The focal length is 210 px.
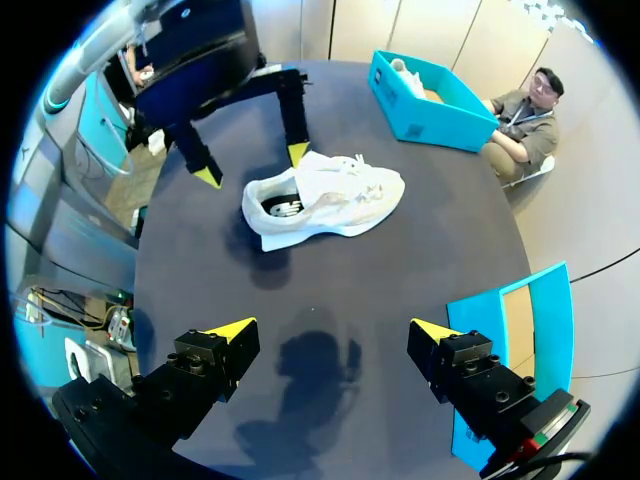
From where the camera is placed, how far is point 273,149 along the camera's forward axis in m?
0.44

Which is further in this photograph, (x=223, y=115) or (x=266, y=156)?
(x=223, y=115)

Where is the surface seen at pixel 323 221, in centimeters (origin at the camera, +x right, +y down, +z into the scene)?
(-1.6, -3.7, 31.4)

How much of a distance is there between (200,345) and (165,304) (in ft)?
1.21

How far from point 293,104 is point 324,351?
1.079ft

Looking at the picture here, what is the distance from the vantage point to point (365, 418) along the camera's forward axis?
267 millimetres

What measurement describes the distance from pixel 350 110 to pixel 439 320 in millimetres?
570

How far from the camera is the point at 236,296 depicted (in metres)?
0.32

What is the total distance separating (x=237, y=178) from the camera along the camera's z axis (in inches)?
15.85

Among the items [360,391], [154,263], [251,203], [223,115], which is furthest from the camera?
[223,115]

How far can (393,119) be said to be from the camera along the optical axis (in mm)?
473

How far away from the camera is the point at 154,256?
12.87 inches

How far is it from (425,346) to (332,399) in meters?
0.27

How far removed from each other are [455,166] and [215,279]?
2.037 ft

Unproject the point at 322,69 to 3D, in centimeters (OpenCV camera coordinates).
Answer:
(-4.6, -69.4, 61.3)

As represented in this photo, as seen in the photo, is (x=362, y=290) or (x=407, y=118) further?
(x=407, y=118)

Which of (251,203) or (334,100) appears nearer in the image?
(251,203)

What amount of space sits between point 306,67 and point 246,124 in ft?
1.42

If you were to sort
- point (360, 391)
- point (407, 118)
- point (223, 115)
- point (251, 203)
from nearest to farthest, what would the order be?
point (251, 203) → point (360, 391) → point (407, 118) → point (223, 115)

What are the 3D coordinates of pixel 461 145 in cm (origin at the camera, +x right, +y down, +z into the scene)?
(37.4, -29.6, 48.6)

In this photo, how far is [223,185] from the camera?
39.5 cm

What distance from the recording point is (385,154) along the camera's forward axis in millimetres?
456

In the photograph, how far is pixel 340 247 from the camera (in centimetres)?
36.8
